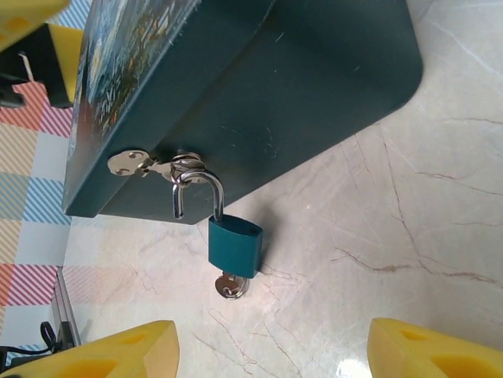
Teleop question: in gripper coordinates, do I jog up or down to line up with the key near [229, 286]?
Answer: down
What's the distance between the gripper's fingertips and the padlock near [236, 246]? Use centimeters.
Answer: about 5.8 cm
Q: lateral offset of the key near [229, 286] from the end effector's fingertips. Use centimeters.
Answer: left 2.0 cm
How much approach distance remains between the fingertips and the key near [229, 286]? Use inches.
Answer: about 2.5 in
